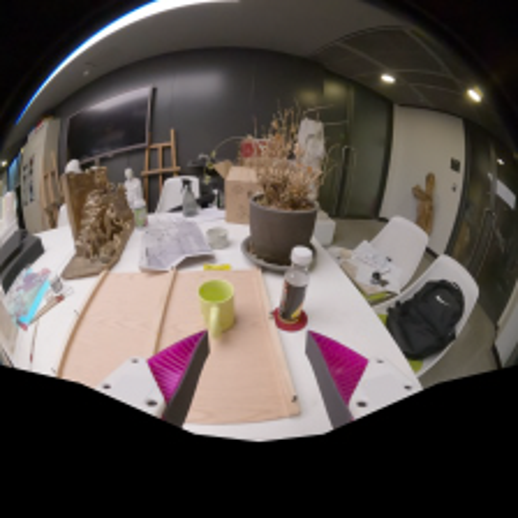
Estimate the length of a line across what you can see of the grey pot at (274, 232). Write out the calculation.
Actual span ~ 19.0 cm
Opposite edges: (251, 226), (310, 236)
Apparent span = sqrt((310 - 251)**2 + (236 - 226)**2) = 60 px
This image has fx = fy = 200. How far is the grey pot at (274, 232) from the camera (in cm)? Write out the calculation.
Depth = focal length * actual span / apparent span = 200 * 19.0 / 60 = 63.3 cm
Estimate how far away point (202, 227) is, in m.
0.931
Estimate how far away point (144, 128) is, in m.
1.759
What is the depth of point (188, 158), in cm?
220.0
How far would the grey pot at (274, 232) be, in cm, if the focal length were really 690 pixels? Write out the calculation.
Depth = focal length * actual span / apparent span = 690 * 19.0 / 60 = 218.5 cm
